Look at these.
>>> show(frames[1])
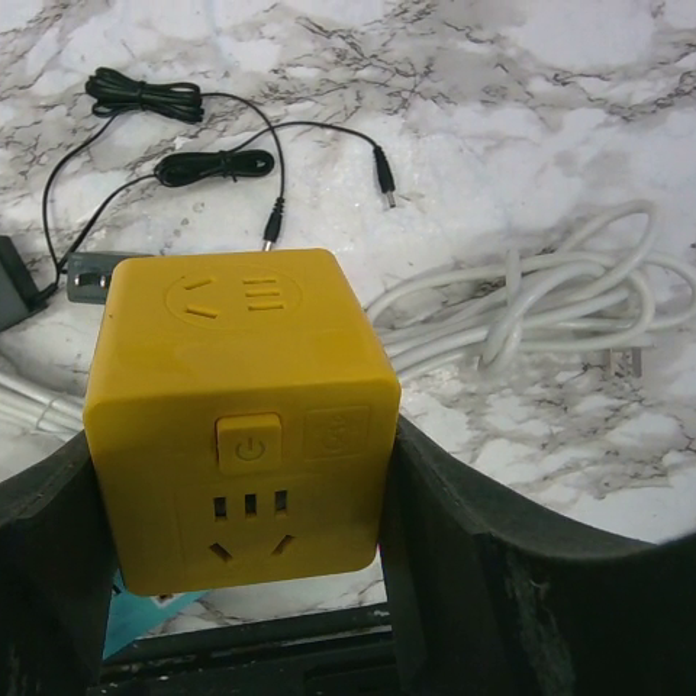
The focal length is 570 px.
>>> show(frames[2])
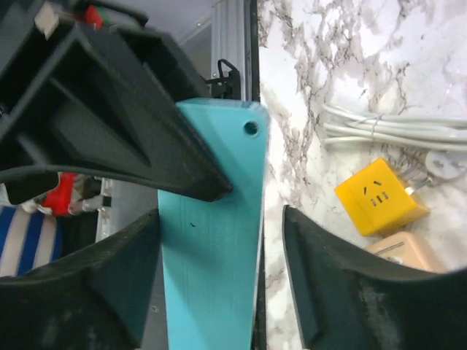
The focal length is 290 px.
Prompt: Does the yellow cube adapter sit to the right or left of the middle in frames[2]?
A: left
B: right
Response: B: right

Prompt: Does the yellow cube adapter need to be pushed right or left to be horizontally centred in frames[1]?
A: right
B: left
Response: A: right

